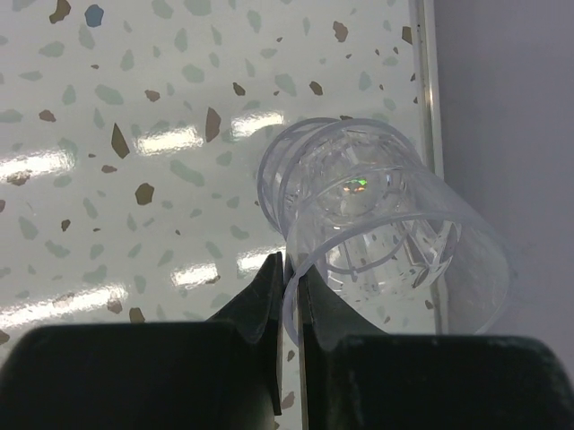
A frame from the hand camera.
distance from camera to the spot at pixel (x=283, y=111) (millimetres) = 301
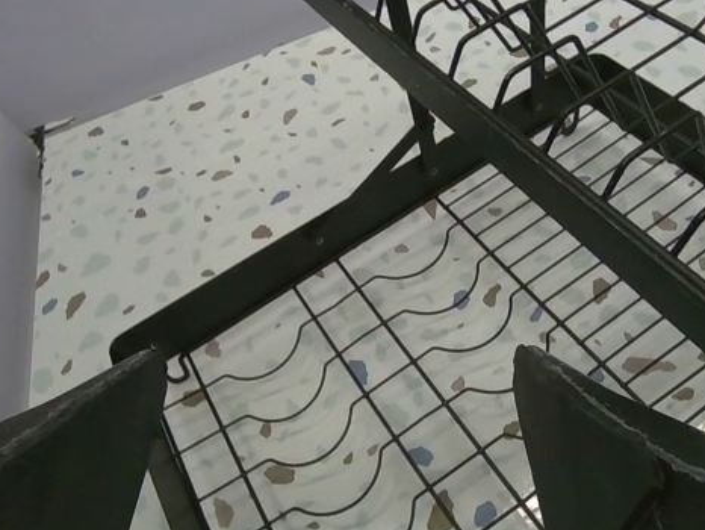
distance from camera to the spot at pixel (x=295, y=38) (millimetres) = 680
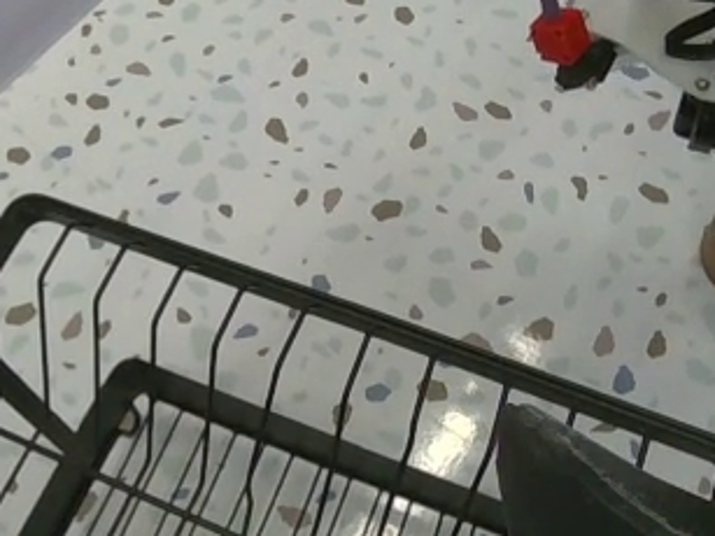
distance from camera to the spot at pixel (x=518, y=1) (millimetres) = 702
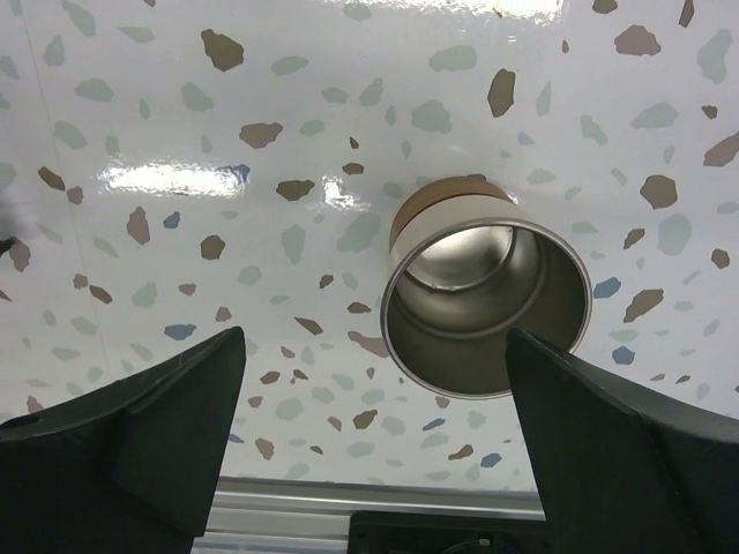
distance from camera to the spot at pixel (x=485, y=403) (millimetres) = 295
